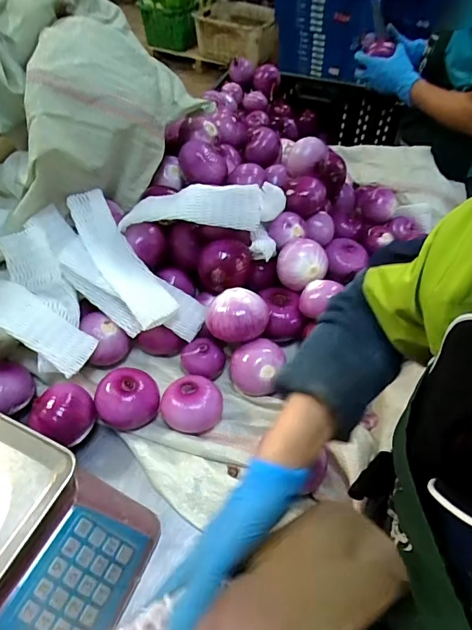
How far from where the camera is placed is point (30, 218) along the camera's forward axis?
0.628 m

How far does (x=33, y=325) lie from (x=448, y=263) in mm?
531

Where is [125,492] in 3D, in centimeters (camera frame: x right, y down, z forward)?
(-15.2, 24.3, 57.6)

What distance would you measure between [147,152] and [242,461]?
509 mm

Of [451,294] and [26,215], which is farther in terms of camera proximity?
[26,215]

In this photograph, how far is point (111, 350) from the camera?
667 mm

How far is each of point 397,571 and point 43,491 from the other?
0.378m

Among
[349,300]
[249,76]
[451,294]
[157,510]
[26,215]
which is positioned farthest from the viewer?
[249,76]

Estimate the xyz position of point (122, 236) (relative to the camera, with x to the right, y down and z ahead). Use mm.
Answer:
(-182, -125, 671)

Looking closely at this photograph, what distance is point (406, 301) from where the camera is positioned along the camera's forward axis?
1.170ft

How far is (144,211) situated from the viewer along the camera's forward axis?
65.4 centimetres

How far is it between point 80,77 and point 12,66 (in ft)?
0.485

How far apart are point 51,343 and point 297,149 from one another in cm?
55.5

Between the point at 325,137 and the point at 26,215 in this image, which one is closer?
the point at 26,215

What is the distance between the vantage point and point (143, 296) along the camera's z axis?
0.639m

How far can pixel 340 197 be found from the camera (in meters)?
0.925

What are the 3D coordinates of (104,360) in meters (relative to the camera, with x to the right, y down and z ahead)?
(-0.212, 0.073, 0.677)

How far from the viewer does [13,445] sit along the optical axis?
0.508 meters

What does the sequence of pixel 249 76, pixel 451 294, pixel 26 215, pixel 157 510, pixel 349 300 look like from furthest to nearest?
1. pixel 249 76
2. pixel 26 215
3. pixel 157 510
4. pixel 349 300
5. pixel 451 294

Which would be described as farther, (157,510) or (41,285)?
(41,285)

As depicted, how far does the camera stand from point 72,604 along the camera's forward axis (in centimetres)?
45.5

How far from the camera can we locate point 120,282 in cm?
64.8

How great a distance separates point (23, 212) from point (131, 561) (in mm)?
503
